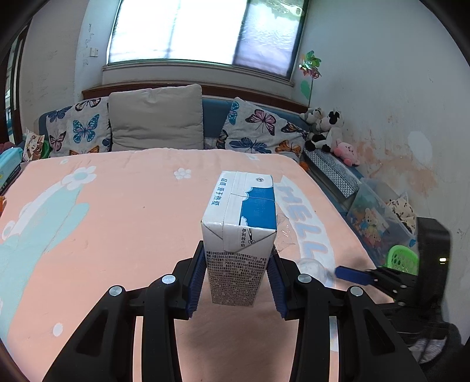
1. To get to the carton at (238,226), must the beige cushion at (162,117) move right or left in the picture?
right
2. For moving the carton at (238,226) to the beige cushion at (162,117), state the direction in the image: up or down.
up
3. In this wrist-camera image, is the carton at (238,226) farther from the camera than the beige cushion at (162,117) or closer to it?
closer
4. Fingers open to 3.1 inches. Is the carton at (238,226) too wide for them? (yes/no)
No
